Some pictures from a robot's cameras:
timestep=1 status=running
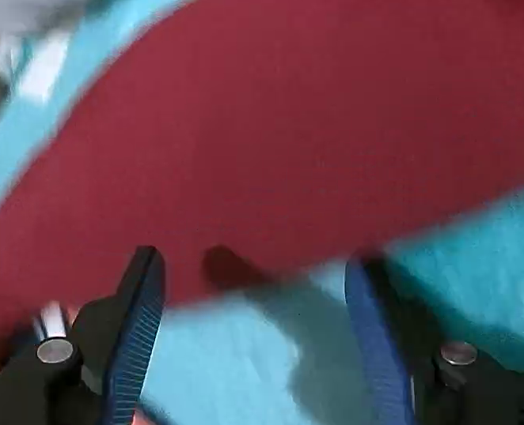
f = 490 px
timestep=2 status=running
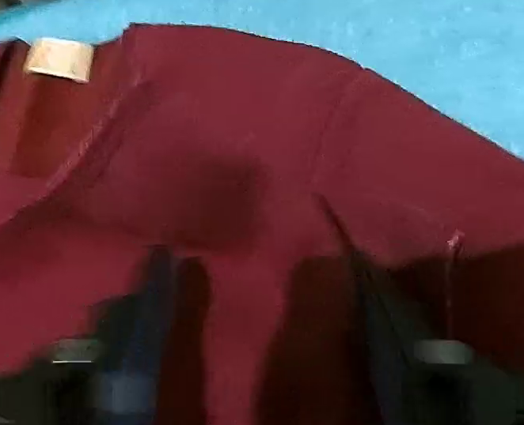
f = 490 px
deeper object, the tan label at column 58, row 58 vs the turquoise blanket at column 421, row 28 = tan label
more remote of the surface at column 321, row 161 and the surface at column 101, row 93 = surface at column 101, row 93
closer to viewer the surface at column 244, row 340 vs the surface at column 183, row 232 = surface at column 244, row 340
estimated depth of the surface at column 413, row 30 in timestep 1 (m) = 0.119
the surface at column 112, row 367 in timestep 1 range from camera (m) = 0.079
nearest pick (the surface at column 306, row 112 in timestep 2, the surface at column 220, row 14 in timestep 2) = surface at column 306, row 112 in timestep 2
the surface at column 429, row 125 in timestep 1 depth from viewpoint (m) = 0.116
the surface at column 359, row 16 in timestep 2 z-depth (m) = 0.172
